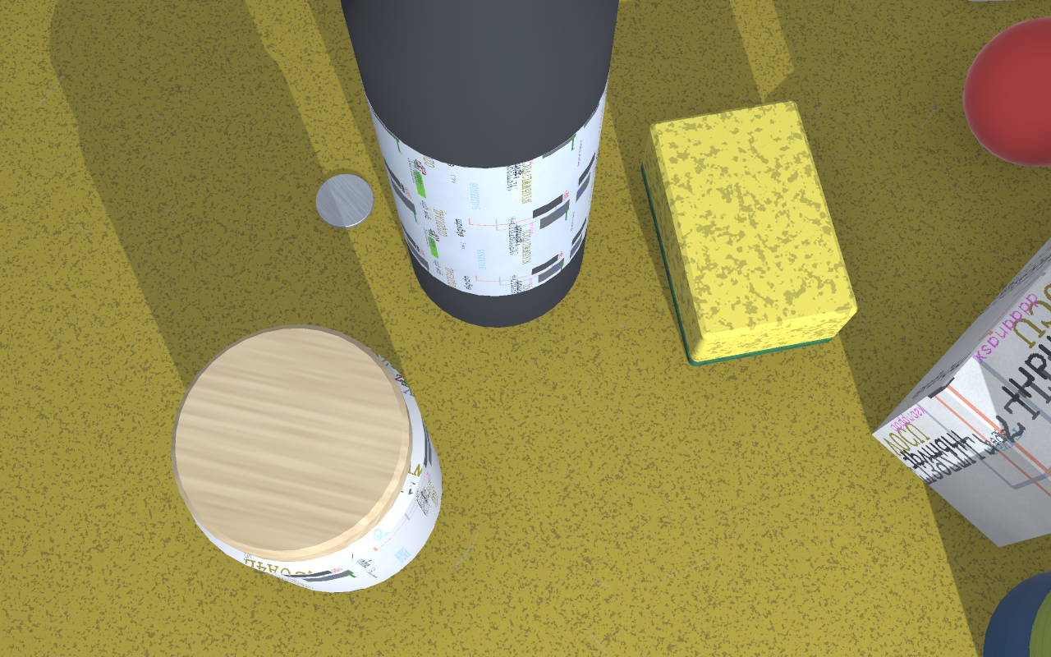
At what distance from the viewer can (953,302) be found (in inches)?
17.97

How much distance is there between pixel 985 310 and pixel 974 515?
0.089 metres

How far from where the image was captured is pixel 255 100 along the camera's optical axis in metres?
0.487

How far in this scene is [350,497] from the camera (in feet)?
1.066

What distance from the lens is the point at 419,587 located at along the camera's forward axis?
16.51 inches

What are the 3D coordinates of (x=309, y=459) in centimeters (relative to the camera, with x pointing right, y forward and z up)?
(-6.7, 32.9, -4.1)

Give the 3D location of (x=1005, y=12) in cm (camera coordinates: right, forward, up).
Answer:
(22.7, 50.1, 14.9)

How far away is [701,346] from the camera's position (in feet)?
1.382

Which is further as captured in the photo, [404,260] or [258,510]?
[404,260]

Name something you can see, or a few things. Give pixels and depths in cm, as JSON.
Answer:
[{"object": "coin", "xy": [344, 200], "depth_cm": 46.9}]

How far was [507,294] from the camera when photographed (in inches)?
16.30

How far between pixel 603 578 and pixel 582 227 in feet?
0.455

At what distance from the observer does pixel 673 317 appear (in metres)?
0.454

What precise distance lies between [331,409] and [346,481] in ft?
0.077

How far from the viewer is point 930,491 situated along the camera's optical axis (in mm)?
431

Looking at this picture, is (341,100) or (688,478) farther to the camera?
(341,100)

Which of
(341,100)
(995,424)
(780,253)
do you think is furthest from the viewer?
(341,100)

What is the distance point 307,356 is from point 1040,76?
312 millimetres
